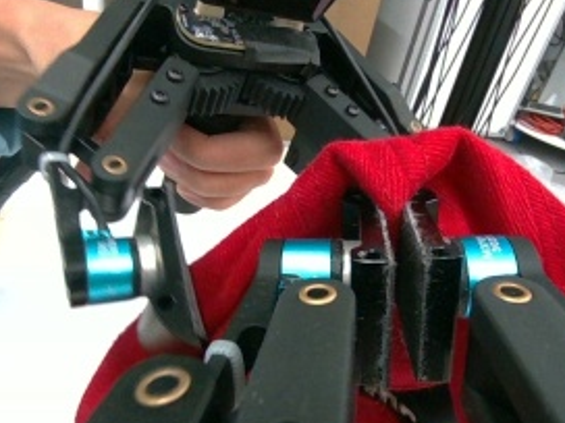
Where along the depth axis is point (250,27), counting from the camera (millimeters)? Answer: 158 mm.
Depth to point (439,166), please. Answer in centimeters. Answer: 10.3 cm.
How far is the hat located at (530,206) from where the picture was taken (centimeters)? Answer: 9.6 cm.
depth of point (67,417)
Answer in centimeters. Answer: 27.9 cm.
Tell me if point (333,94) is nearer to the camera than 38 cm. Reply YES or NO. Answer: YES.
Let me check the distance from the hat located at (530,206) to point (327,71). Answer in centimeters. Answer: 10.3 cm.
